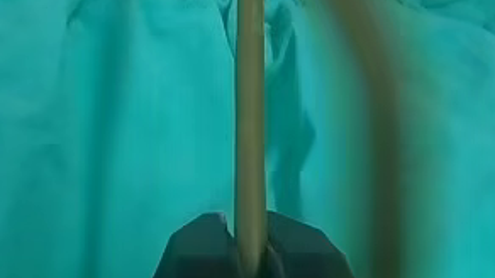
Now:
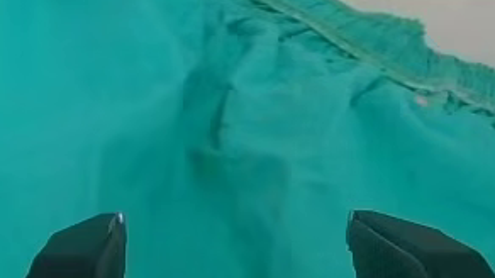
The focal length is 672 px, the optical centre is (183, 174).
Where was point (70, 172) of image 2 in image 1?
out of view
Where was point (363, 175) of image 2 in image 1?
[68, 91]
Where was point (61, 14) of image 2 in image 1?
out of view
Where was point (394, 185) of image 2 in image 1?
[107, 96]
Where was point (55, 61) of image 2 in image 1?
out of view
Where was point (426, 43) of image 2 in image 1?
out of view
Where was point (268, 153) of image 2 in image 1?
out of view
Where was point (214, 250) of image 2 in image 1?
out of view
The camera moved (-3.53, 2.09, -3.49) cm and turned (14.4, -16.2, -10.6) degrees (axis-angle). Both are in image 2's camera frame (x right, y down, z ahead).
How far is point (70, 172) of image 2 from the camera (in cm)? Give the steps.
Match in image 1: out of view, so can't triangulate
Depth by eye ≈ 18.6 cm
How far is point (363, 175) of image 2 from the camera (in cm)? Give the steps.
Match in image 1: (68, 91)
Lens distortion: small
With the camera's turn undone = (68, 91) rotated by (-14.4, 16.2, 10.6) degrees = (261, 259)
Parallax in x = 261 − 363 = -102 px
Pixels from centre = 261 − 183 = 78 px
Depth = (focal length × move right − pixels from centre × move ahead) / parallax = (672 × (-3.53) − 78 × (-3.49)) / (-102) = (-2372.16 − (-272.22)) / (-102) = -2099.94 / (-102) = 20.6 cm
